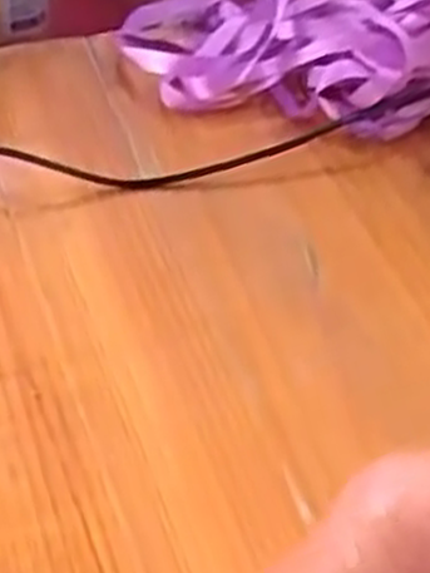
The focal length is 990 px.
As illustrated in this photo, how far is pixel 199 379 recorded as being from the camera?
1.209ft

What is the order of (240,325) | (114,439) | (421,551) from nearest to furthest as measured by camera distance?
1. (421,551)
2. (114,439)
3. (240,325)

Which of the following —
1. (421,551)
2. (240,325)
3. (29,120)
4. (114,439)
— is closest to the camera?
(421,551)

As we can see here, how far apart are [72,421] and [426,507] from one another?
0.173 meters

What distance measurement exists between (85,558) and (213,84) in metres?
0.250

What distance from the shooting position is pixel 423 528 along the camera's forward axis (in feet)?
0.674

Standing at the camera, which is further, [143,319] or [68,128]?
[68,128]

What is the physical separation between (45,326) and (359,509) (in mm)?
192

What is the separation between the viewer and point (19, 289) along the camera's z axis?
39.0cm

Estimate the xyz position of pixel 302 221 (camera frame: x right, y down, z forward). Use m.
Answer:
(0.038, -0.028, 0.431)

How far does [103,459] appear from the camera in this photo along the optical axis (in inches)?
13.40

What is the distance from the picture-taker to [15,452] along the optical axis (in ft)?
1.111

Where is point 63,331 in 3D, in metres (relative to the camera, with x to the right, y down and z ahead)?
(-0.058, 0.017, 0.376)

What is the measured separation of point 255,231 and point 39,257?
0.092m

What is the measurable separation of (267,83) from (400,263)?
0.420ft

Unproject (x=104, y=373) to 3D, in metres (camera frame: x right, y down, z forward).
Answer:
(-0.041, 0.032, 0.366)

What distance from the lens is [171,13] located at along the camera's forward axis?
0.529m

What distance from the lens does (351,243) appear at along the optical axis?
423 mm

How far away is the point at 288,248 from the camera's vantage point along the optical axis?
0.417 m

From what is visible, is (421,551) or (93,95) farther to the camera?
(93,95)

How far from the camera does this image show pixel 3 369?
36.2cm

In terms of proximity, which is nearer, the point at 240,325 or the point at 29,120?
the point at 240,325

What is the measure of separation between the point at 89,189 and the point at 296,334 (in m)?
0.115
